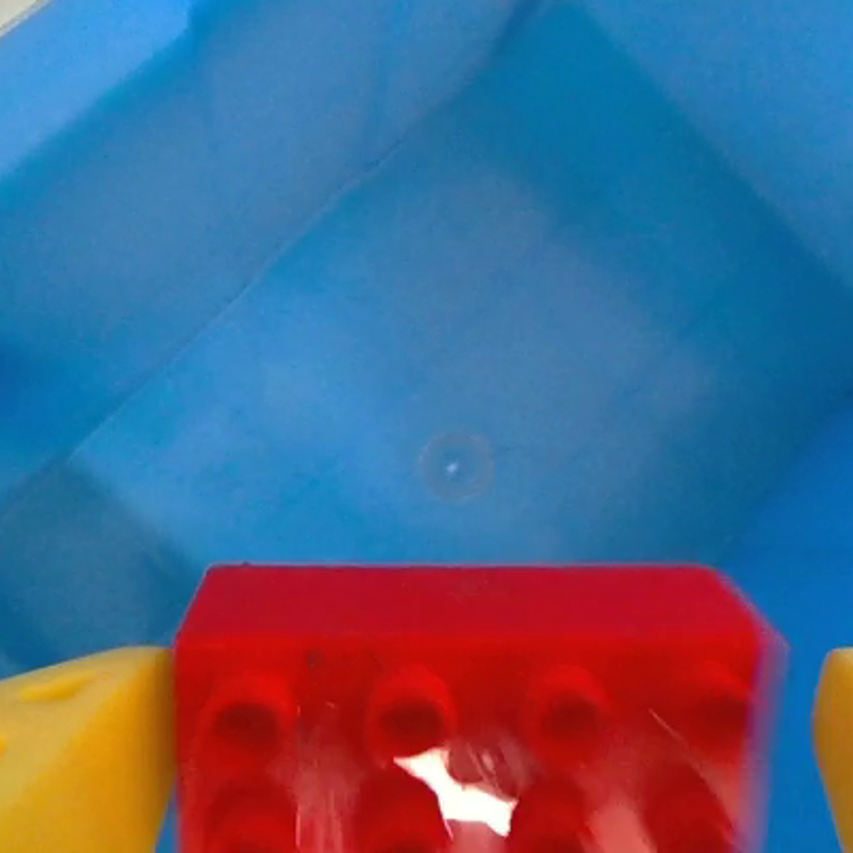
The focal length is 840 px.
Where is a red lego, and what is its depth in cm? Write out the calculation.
Position in the image: (390, 726)
Edges: (177, 726), (764, 726)
Size in pixels = 764 − 177 = 587 px
Real size ≈ 6.2 cm
Distance from the camera = focal length × real size ÷ size in pixels = 840 × 6.2 ÷ 587 = 8.9 cm
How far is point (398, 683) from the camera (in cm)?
8.4
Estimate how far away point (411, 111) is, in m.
0.19
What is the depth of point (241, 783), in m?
0.09
